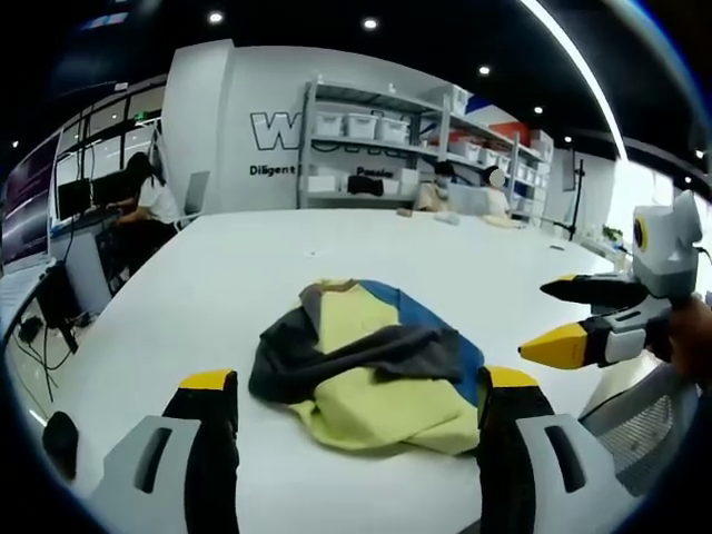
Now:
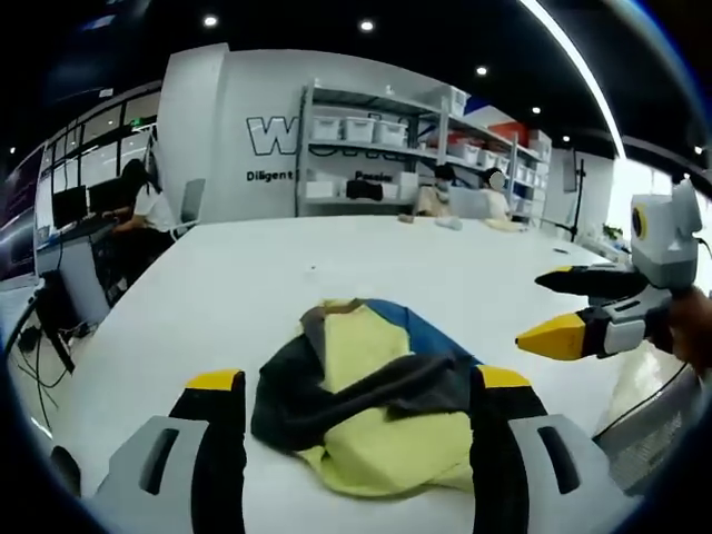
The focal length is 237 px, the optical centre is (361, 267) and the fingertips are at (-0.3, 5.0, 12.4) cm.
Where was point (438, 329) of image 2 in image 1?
[428, 309]
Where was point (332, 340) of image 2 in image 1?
[327, 311]
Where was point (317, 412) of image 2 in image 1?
[309, 368]
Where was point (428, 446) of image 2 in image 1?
[412, 407]
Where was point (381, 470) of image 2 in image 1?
[365, 424]
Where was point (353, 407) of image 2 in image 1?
[342, 366]
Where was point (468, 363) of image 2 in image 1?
[454, 338]
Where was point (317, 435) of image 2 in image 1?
[308, 389]
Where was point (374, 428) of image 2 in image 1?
[361, 388]
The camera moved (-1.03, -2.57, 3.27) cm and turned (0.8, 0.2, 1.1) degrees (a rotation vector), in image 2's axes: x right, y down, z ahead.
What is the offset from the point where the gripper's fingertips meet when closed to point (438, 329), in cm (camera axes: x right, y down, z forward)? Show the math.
Same point in image 1: (428, 309)
Lens distortion: too large to triangulate
Depth ≈ 34.7 cm
Right of the camera ≈ 12.1 cm
Down from the camera ≈ 9.8 cm
Offset = (right, down, depth) − fingertips = (12.1, 9.8, 34.7) − (-0.3, 5.0, 12.4) = (12.4, 4.8, 22.3) cm
Would closing now pinch that exact spot? no
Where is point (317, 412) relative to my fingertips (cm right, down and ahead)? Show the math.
Same point in image 1: (309, 368)
Lens distortion: too large to triangulate
Depth ≈ 17.6 cm
Right of the camera ≈ -3.8 cm
Down from the camera ≈ 12.6 cm
Offset = (right, down, depth) − fingertips = (-3.8, 12.6, 17.6) − (-0.3, 5.0, 12.4) = (-3.5, 7.6, 5.2) cm
Would closing now pinch that exact spot? no
